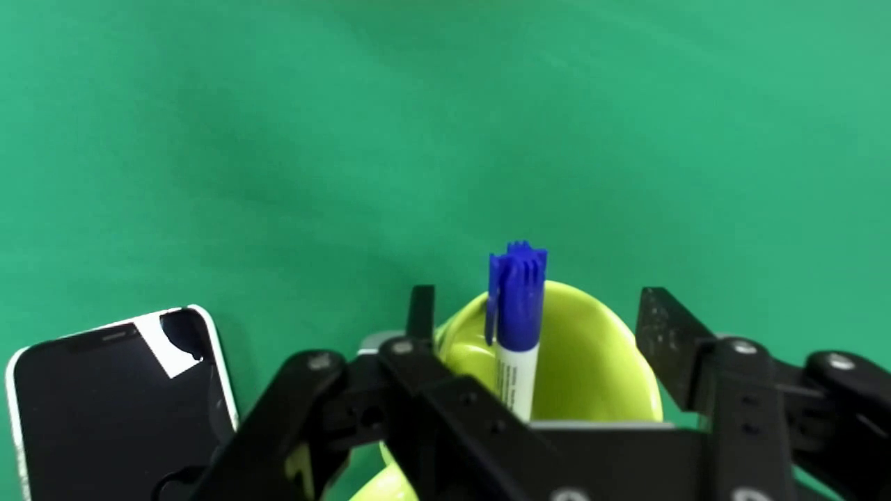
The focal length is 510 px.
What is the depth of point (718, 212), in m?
0.37
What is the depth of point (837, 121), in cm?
45.3
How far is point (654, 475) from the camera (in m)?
0.08
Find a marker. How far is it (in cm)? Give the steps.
Location: (515, 301)
Endpoints: (484, 328), (540, 332)
Size in pixels = √((540 − 484)² + (332 − 328)²) = 56 px
Physical size ≈ 1.9 cm
Distance from the camera = focal length × physical size / size in pixels = 510 × 1.9 / 56 = 17.3 cm
